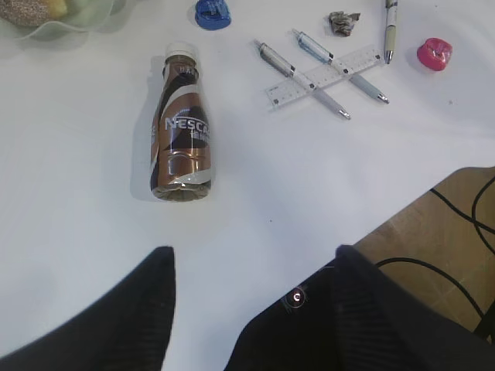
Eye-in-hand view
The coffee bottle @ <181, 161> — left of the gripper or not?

Yes

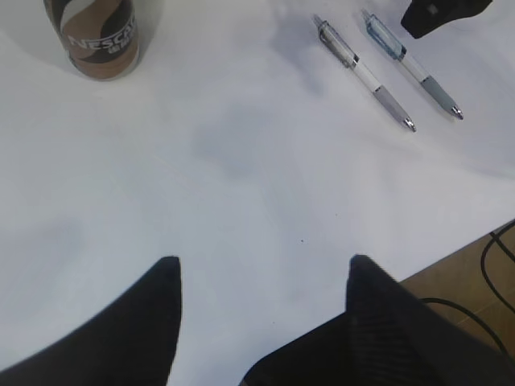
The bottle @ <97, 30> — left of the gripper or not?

Yes

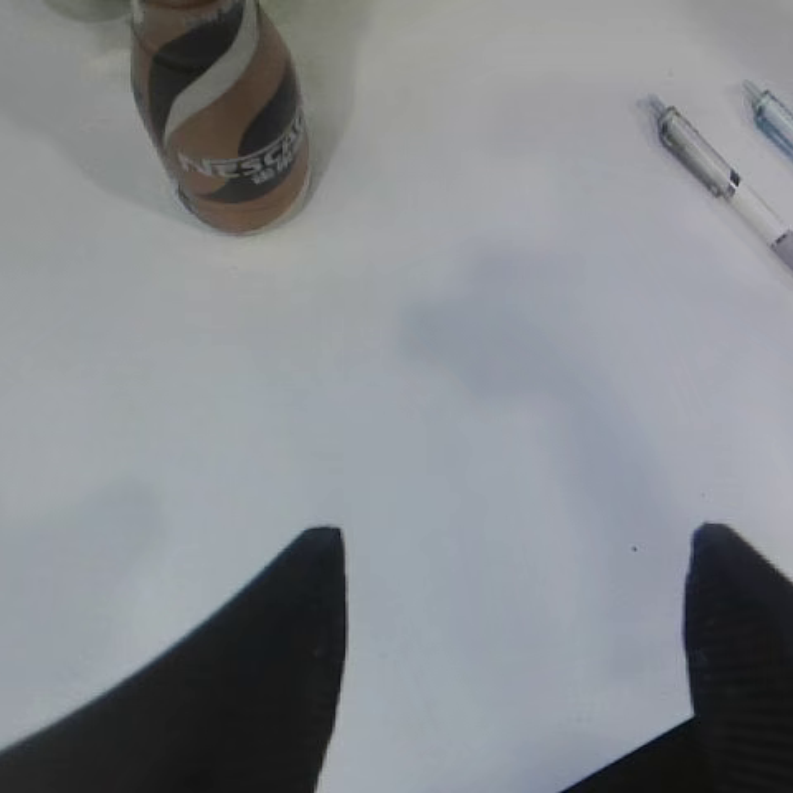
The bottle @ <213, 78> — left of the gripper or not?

Yes

